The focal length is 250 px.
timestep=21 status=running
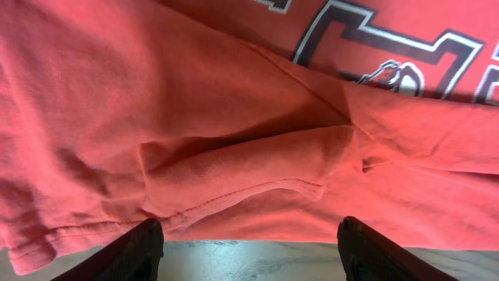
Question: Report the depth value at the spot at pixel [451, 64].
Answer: About 149 mm

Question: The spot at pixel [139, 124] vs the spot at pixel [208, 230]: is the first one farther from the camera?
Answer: No

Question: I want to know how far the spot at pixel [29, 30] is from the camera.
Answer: About 109 mm

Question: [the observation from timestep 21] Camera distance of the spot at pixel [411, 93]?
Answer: About 152 mm

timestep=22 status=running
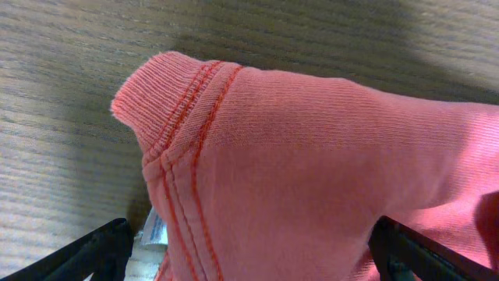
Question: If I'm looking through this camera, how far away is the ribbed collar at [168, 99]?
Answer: About 84 mm

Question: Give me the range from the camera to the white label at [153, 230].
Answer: About 95 mm

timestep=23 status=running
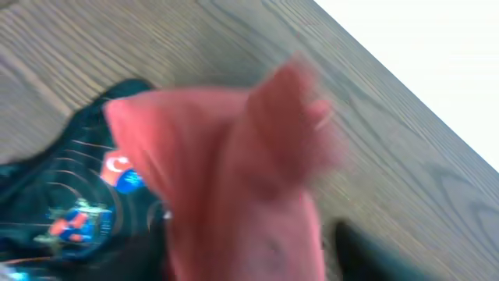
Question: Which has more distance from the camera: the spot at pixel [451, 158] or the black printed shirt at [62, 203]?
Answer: The spot at pixel [451, 158]

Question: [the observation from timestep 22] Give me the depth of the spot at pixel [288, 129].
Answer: About 89 mm

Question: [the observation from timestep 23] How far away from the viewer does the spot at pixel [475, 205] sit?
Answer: About 391 mm

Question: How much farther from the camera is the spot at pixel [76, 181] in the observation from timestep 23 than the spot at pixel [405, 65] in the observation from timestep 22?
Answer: 108 mm

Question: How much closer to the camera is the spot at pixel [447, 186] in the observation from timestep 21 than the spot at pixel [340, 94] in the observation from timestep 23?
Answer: 181 mm

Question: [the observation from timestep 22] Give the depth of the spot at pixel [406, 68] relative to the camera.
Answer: About 95 mm

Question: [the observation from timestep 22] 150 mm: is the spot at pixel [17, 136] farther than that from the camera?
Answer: No

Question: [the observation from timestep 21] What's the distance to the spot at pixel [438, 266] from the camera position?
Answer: About 215 mm

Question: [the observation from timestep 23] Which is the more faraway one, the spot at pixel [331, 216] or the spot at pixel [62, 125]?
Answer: The spot at pixel [331, 216]

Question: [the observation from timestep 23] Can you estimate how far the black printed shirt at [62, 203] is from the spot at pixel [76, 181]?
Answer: About 19 mm

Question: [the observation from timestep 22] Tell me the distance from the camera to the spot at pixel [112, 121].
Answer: About 92 mm

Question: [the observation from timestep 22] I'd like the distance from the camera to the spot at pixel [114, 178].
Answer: About 95 mm

